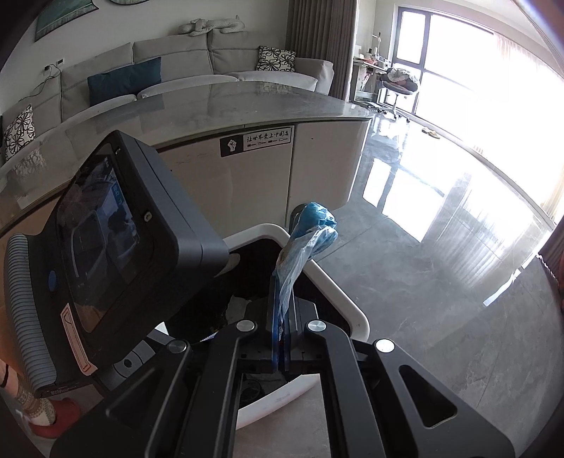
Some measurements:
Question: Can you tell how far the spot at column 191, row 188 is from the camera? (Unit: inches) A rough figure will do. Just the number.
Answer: 11

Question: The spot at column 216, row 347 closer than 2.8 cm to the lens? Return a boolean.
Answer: False

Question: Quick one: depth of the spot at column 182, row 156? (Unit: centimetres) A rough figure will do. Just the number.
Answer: 23

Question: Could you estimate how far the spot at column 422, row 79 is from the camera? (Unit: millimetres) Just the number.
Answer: 2272

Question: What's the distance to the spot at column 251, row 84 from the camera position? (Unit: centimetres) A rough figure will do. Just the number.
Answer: 65

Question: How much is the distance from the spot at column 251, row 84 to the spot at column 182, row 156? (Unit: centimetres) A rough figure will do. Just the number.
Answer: 61

